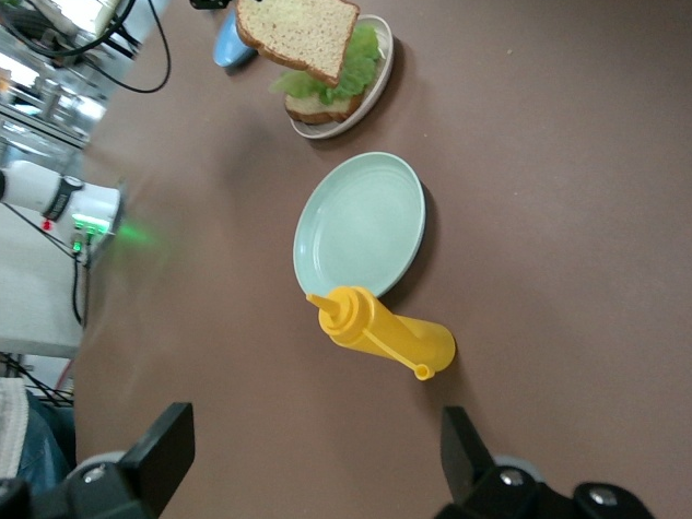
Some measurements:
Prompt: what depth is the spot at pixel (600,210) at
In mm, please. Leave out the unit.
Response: 353

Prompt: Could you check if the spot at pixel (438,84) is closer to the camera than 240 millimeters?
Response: No

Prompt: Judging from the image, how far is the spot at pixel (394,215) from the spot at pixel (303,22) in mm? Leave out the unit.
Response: 275

